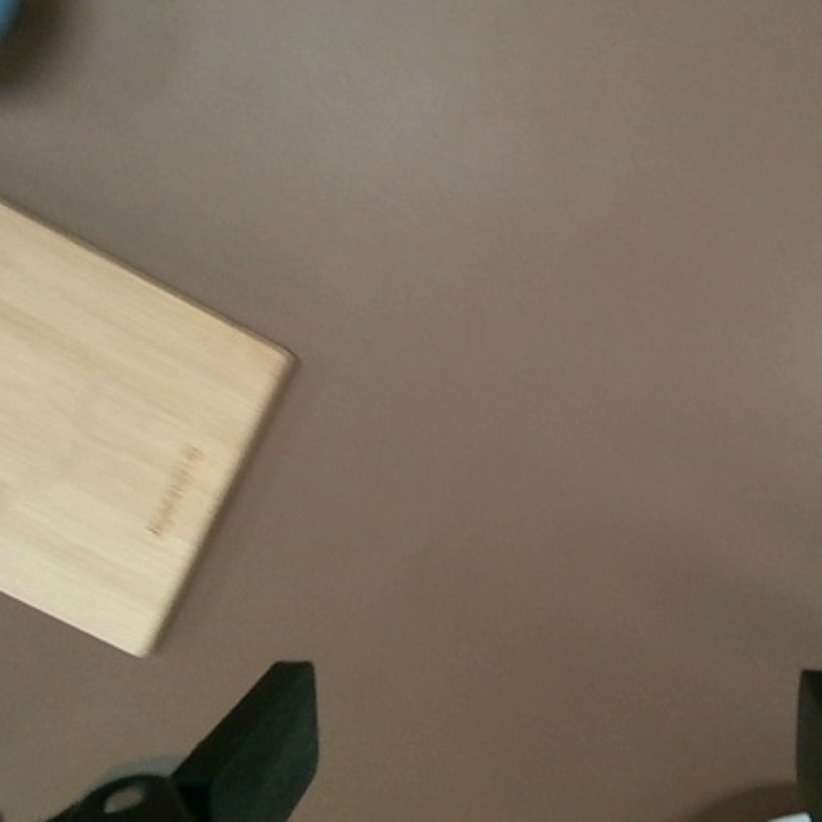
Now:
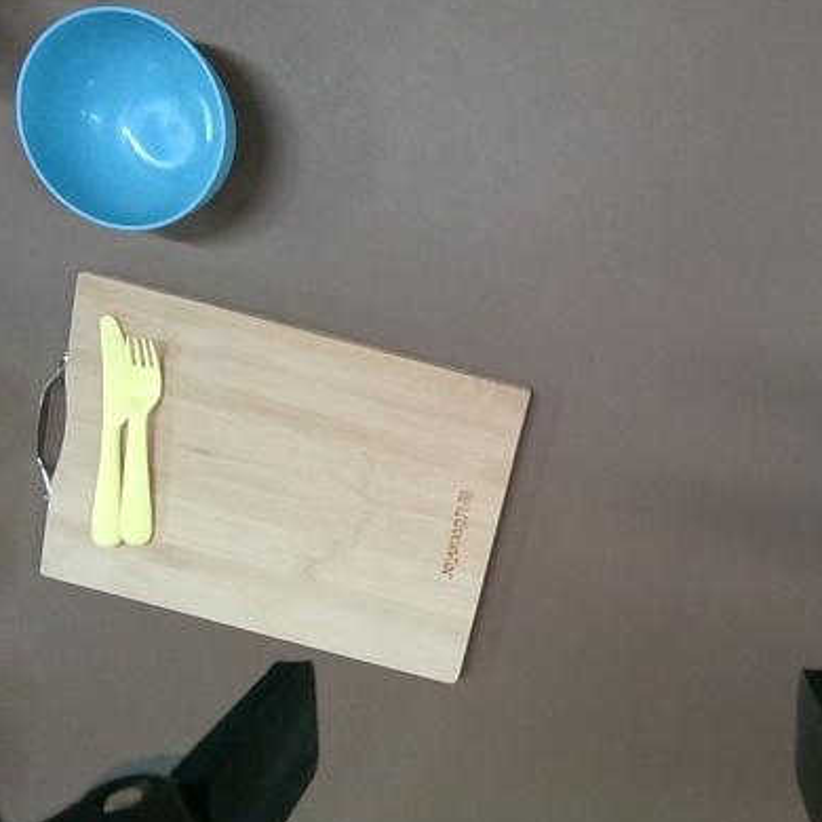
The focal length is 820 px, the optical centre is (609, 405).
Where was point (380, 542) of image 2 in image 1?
[86, 482]
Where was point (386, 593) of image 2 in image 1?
[81, 539]
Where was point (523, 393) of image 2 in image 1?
[281, 356]
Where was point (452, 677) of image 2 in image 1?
[137, 648]
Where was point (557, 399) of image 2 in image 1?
[319, 372]
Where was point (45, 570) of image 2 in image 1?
out of view
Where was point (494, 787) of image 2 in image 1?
hidden
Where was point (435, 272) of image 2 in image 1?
[214, 204]
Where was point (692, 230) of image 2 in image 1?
[499, 227]
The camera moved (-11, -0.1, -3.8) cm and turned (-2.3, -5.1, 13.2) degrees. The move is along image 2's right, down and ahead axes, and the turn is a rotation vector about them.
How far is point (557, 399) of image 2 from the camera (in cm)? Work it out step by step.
In image 1: (319, 372)
Lens distortion: small
Without the rotation = (319, 372) rotated by (2.3, 5.1, -13.2) degrees = (394, 398)
Shift in x = 394 - 557 = -163 px
Pixels from centre = 394 - 609 = -215 px
Depth = (focal length * move right - pixels from centre * move ahead) / shift = (820 * (-11) - (-215) * (-3.8)) / (-163) = (-9020 - 817) / (-163) = -9837 / (-163) = 60.3 cm
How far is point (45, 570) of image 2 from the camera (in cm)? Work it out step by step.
In image 1: out of view, so can't triangulate
Depth: about 61.7 cm
